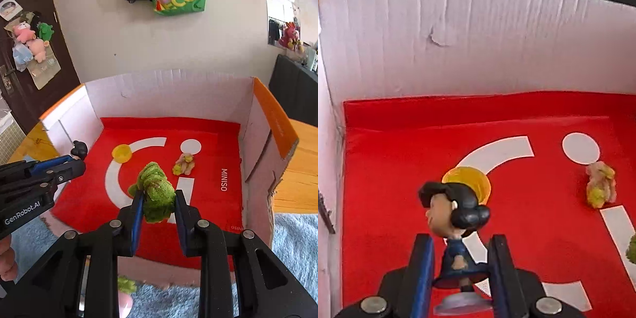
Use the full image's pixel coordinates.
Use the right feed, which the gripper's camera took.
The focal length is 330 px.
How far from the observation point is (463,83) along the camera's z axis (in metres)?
0.226

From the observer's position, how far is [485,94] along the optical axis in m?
0.237

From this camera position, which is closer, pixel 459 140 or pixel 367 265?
pixel 367 265

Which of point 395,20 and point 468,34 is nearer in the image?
point 395,20

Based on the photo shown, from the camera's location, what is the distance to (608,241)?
0.649 feet

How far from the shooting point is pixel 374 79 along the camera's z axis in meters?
0.205

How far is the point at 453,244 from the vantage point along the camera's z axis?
0.112 metres

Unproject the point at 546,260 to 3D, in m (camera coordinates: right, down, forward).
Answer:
(0.041, 0.060, 0.184)

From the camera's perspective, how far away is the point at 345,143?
22.0 centimetres

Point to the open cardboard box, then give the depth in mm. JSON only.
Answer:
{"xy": [486, 33], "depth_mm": 203}

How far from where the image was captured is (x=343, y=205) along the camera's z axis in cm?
19.0

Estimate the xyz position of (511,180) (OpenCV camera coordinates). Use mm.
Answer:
(23, 15, 222)

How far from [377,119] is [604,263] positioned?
0.597 feet

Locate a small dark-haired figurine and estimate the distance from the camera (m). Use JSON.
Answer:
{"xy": [458, 219], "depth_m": 0.116}

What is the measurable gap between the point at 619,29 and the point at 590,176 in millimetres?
113

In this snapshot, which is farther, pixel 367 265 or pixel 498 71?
pixel 498 71

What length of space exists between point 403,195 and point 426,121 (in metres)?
0.062

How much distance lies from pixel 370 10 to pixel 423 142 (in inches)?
3.97

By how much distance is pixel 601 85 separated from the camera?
0.251 metres
